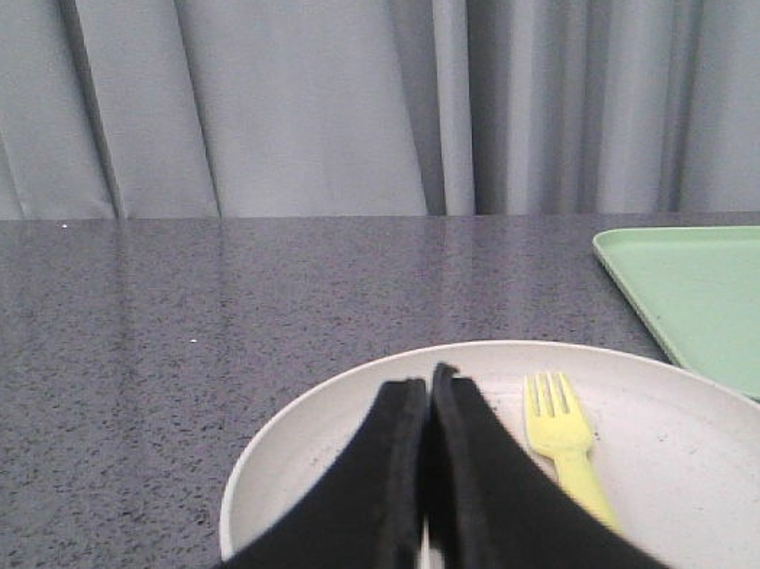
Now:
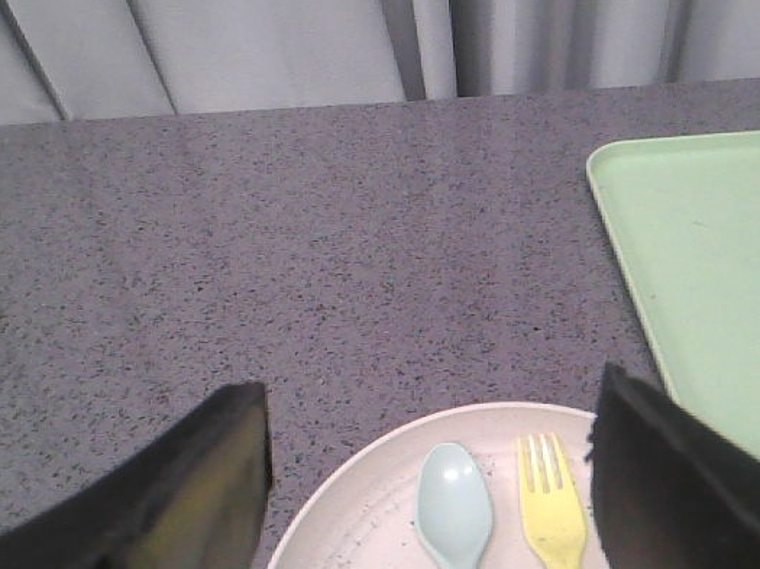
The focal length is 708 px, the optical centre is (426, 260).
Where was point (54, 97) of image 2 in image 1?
[115, 197]
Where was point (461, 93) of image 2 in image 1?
[478, 211]
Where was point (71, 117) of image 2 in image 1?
[125, 215]
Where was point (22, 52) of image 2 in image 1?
[99, 154]
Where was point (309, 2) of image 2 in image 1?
[351, 121]
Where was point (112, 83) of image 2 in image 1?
[170, 185]
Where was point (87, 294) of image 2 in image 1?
[115, 304]
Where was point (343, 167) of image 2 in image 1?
[368, 245]
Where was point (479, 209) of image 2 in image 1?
[492, 269]
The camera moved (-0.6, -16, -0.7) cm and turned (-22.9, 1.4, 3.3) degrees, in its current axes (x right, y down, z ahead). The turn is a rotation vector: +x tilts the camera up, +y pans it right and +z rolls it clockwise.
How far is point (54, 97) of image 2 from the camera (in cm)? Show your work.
Match in image 1: (115, 197)
Lens distortion: small
Without the rotation = (115, 197) rotated by (22.9, -1.4, -3.3) degrees = (42, -96)
Shift in y = -96 - 97 = -193 px
Pixels from centre = -96 - 260 = -356 px
Depth = (focal length * move down - pixels from centre * move ahead) / shift = (708 * (-16) - (-356) * (-0.7)) / (-193) = (-11328 - 249.2) / (-193) = -11577.2 / (-193) = 60.0 cm
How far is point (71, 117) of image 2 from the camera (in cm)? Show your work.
Match in image 1: (125, 215)
Lens distortion: small
Without the rotation = (125, 215) rotated by (22.9, -1.4, -3.3) degrees = (58, -74)
Shift in y = -74 - 117 = -191 px
Pixels from centre = -74 - 260 = -334 px
Depth = (focal length * move down - pixels from centre * move ahead) / shift = (708 * (-16) - (-334) * (-0.7)) / (-191) = (-11328 - 233.8) / (-191) = -11561.8 / (-191) = 60.5 cm
